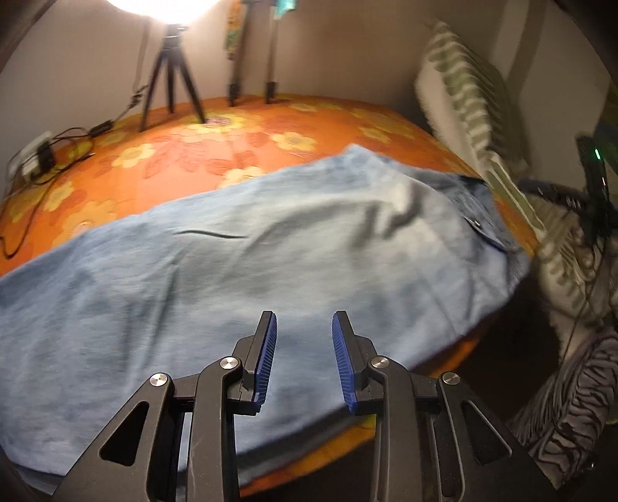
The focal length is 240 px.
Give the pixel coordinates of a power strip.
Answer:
(34, 158)

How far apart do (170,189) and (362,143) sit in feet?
1.017

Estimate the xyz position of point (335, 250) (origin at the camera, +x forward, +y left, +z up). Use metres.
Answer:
(0.183, -0.023, 0.003)

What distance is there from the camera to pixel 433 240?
0.217 meters

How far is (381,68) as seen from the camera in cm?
45.6

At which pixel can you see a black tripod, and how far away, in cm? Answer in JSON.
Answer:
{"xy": [169, 77], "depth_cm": 29.4}

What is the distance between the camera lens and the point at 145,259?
14.9cm

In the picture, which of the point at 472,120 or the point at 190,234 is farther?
the point at 472,120

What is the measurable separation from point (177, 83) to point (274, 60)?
0.223 meters

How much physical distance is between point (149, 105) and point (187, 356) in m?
0.401

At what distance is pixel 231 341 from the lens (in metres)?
0.139

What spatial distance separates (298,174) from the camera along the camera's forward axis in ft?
0.812

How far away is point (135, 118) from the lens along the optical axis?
1.124 feet

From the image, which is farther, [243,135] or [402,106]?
[402,106]

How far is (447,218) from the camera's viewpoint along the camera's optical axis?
0.231m

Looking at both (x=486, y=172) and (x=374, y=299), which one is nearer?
(x=374, y=299)

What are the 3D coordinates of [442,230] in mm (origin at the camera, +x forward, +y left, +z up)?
(223, -146, 26)

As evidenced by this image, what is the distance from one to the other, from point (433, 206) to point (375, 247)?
10.5 cm

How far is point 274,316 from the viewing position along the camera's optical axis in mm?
113

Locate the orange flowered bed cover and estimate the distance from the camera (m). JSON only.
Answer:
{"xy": [185, 154], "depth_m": 0.269}
